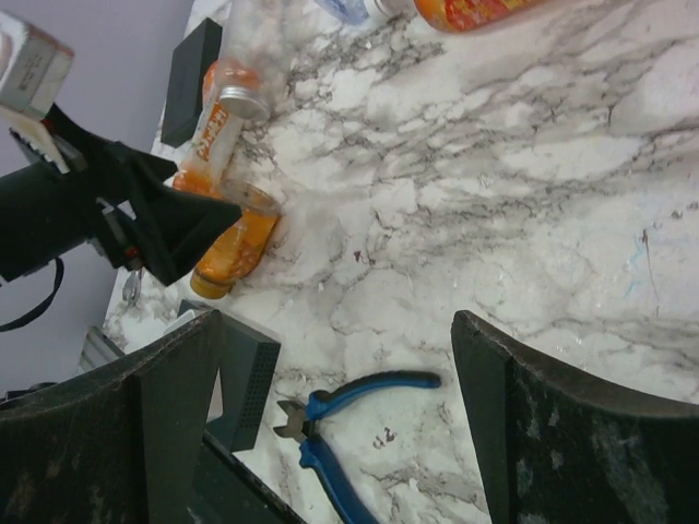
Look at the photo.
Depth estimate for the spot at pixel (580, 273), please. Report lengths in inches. 9.1in, roughly.
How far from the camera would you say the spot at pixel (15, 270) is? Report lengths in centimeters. Approximately 25.1cm.
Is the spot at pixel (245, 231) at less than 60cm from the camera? Yes
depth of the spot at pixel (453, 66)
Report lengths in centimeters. About 31.6cm.
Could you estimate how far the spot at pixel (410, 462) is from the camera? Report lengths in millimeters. 276mm from the camera.
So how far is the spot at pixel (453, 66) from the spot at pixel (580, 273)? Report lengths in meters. That's roughly 0.181m.
